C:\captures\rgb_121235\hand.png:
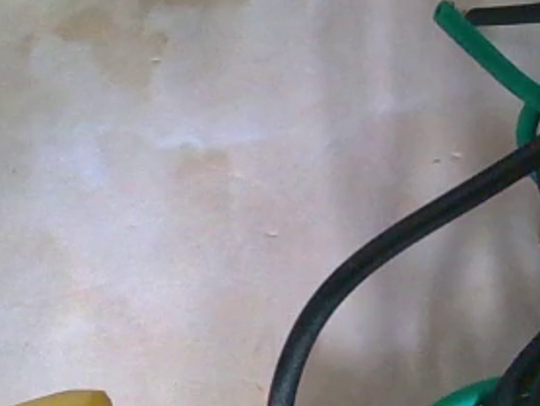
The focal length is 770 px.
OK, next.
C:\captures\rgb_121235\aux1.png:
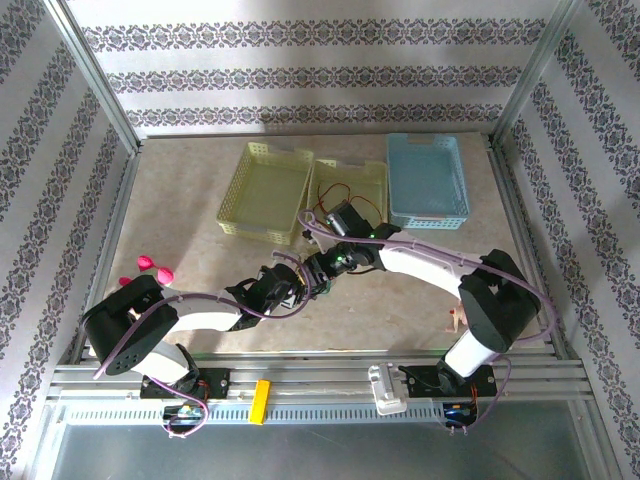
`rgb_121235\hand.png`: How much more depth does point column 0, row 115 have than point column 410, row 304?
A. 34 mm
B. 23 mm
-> B
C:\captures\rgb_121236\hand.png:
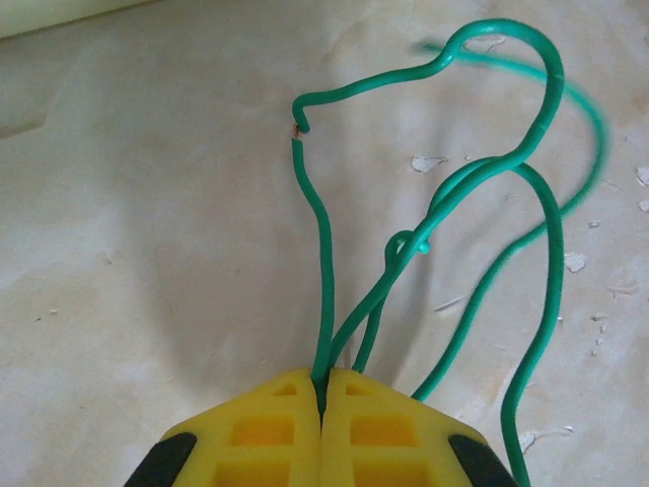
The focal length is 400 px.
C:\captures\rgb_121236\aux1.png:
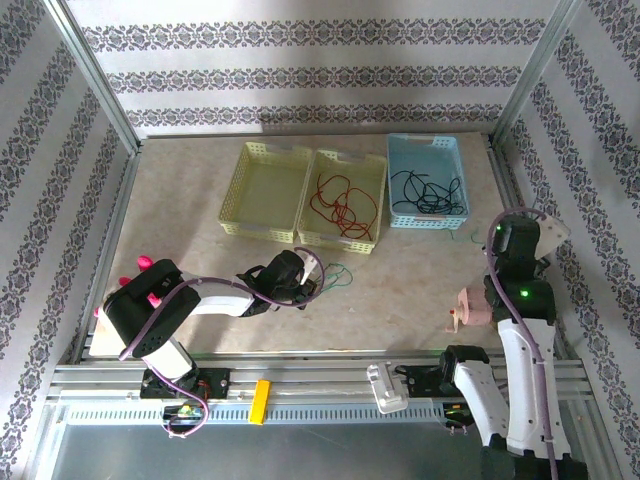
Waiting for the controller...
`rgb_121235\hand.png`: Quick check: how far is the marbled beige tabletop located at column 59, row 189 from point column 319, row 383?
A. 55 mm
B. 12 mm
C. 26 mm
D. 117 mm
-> A
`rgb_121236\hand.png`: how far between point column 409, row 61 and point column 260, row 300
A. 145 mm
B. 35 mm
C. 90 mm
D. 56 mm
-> C
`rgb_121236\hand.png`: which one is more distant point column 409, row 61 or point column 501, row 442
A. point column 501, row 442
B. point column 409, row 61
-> B
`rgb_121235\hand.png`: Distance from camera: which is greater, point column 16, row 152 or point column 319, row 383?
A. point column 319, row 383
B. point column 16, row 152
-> B
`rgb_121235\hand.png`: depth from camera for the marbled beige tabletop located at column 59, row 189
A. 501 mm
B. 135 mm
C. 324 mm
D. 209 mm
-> B
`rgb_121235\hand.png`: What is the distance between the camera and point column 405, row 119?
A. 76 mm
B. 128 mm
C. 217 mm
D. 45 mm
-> B
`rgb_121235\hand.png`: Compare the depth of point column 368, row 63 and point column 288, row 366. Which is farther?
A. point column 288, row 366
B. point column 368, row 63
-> B
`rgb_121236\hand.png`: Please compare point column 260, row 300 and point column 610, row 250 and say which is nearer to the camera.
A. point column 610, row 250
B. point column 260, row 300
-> B
